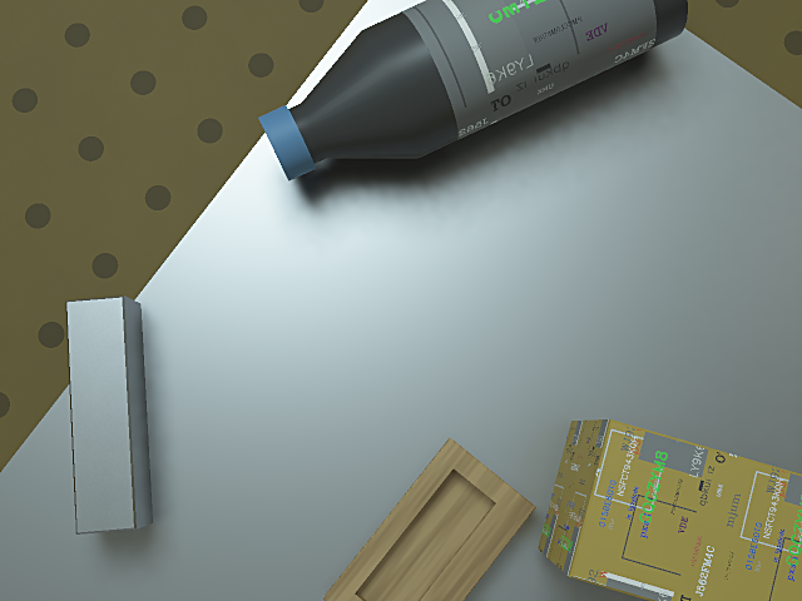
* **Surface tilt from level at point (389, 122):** 45°
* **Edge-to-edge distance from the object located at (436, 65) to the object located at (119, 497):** 0.085 m
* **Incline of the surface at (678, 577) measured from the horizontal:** 0°
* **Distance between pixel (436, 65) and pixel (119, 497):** 0.220 m
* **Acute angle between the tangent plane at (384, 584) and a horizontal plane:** 0°
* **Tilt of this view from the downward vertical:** 7°
